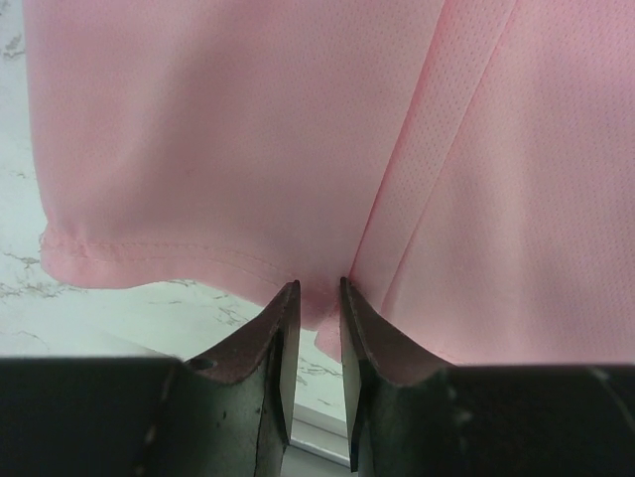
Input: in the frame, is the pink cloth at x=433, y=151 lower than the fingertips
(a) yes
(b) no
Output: b
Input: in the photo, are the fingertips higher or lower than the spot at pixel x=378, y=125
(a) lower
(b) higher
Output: a
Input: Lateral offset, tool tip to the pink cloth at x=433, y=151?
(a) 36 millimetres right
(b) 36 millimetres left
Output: a
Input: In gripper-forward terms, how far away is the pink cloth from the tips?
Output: 16 millimetres
